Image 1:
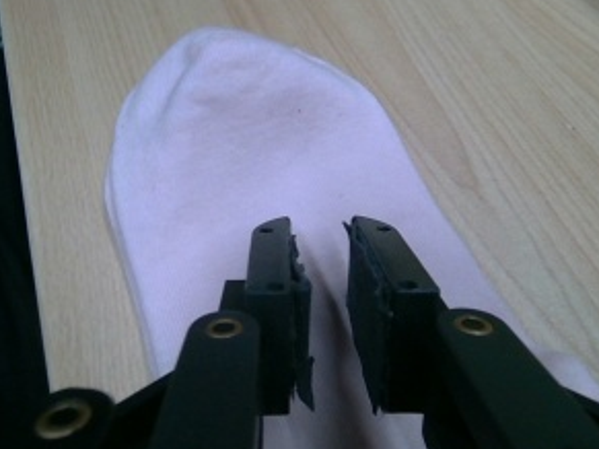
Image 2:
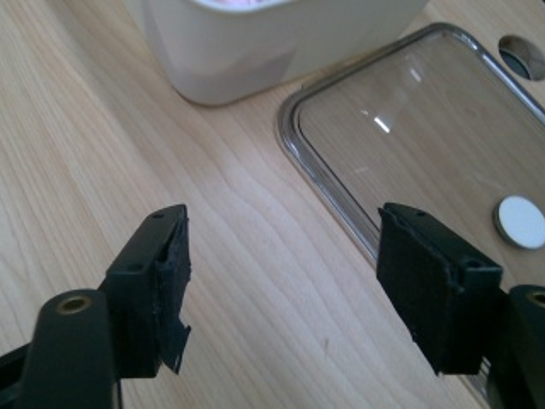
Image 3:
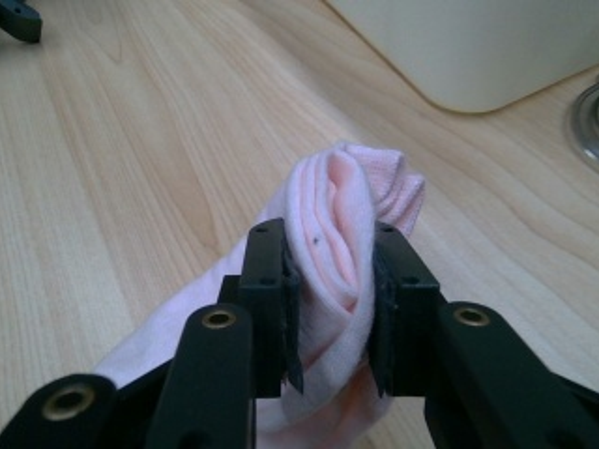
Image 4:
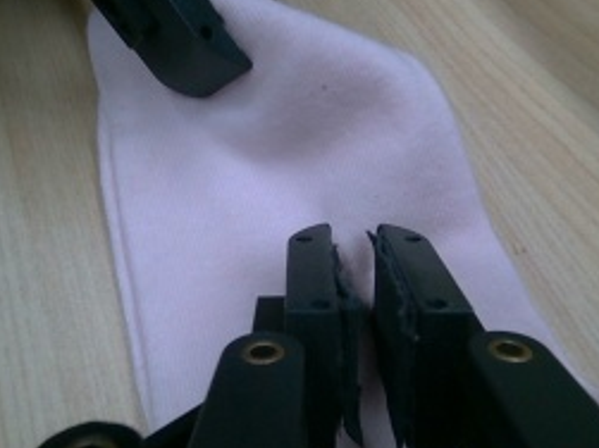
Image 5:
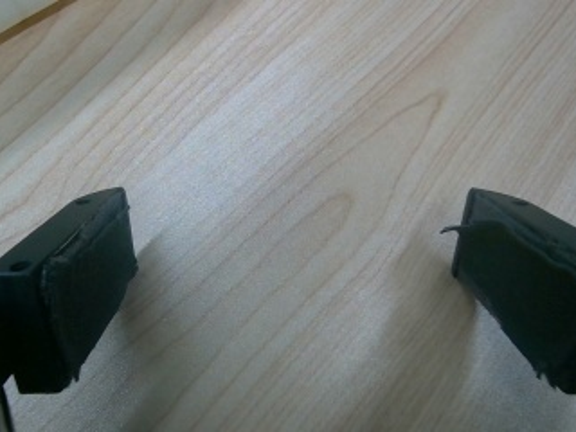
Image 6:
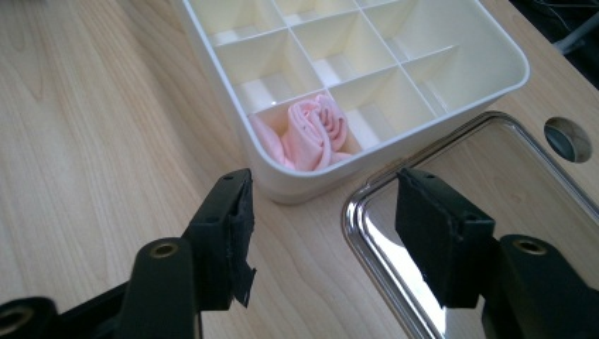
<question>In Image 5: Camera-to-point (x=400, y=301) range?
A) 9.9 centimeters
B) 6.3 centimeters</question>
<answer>A) 9.9 centimeters</answer>
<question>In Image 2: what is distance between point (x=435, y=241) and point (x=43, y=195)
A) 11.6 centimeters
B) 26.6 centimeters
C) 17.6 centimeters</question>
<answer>C) 17.6 centimeters</answer>
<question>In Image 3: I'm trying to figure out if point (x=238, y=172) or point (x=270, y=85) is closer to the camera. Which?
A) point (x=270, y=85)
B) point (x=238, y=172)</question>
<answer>B) point (x=238, y=172)</answer>
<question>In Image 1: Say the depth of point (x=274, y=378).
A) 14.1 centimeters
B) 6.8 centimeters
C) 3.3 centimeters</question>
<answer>B) 6.8 centimeters</answer>
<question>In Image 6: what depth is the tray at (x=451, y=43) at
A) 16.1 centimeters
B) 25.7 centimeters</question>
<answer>B) 25.7 centimeters</answer>
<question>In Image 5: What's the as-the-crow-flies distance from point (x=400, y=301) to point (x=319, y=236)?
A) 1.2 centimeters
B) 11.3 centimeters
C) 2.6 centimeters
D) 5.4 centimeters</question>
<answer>C) 2.6 centimeters</answer>
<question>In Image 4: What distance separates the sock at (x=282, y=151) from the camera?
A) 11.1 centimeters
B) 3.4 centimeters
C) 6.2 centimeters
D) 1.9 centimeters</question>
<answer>A) 11.1 centimeters</answer>
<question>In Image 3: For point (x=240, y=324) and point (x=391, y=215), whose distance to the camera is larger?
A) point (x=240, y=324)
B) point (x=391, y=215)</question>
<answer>B) point (x=391, y=215)</answer>
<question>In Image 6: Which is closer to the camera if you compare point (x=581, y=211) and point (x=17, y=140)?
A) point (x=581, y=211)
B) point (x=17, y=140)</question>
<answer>B) point (x=17, y=140)</answer>
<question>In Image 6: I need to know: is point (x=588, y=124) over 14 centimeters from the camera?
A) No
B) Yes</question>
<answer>B) Yes</answer>
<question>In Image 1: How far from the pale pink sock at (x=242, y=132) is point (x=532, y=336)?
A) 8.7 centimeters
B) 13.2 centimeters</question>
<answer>A) 8.7 centimeters</answer>
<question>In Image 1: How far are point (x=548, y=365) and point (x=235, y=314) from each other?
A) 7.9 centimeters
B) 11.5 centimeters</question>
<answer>A) 7.9 centimeters</answer>
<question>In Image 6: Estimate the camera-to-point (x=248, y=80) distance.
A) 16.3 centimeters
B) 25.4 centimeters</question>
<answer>B) 25.4 centimeters</answer>
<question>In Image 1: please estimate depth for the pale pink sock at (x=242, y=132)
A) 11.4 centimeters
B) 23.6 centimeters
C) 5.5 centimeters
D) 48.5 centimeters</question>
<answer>A) 11.4 centimeters</answer>
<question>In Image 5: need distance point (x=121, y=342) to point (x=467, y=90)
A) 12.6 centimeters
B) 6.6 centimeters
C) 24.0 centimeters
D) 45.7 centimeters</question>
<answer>A) 12.6 centimeters</answer>
